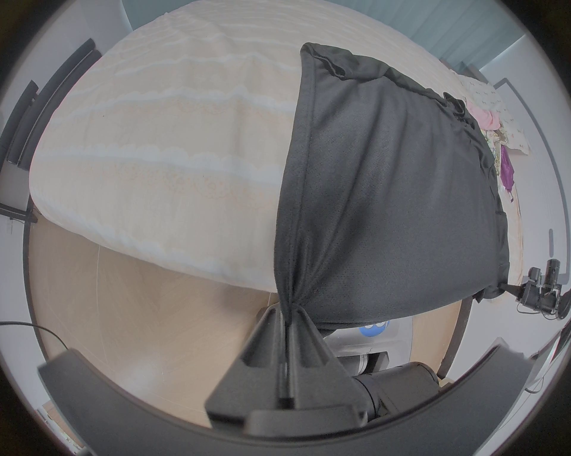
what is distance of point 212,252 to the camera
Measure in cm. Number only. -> 10.2
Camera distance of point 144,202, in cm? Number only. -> 9.5
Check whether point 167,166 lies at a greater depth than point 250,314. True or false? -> false
